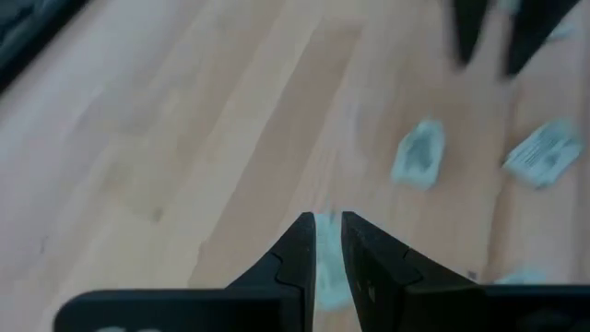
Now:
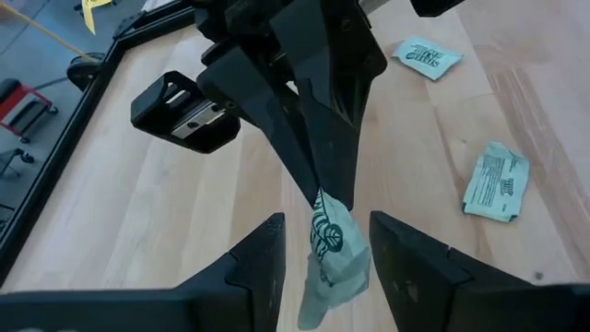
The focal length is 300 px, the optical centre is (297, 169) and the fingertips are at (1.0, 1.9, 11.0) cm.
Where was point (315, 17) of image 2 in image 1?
out of view
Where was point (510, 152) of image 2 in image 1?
[568, 136]
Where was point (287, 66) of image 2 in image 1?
out of view
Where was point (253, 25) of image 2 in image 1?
out of view
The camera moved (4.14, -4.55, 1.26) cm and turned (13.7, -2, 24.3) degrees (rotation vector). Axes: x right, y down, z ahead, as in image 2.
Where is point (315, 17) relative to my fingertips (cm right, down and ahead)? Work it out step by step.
In image 1: out of view, so can't triangulate
Depth by eye ~ 10.9 cm
Right of the camera = (x - centre x) * depth / focal length = (315 - 297) * 10.9 / 300 = 0.7 cm
Down from the camera = (y - centre y) * depth / focal length = (17 - 169) * 10.9 / 300 = -5.5 cm
Offset = (right, down, depth) - fingertips = (0.7, -5.5, 10.9) - (1.0, 1.9, 11.0) = (-0.3, -7.4, -0.1) cm
Would closing now pinch that exact spot? no
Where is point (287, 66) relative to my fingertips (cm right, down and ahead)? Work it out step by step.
In image 1: out of view, so can't triangulate
Depth by eye ~ 14.4 cm
Right of the camera = (x - centre x) * depth / focal length = (287 - 297) * 14.4 / 300 = -0.5 cm
Down from the camera = (y - centre y) * depth / focal length = (66 - 169) * 14.4 / 300 = -4.9 cm
Offset = (right, down, depth) - fingertips = (-0.5, -4.9, 14.4) - (1.0, 1.9, 11.0) = (-1.5, -6.8, 3.4) cm
Would closing now pinch that exact spot? no
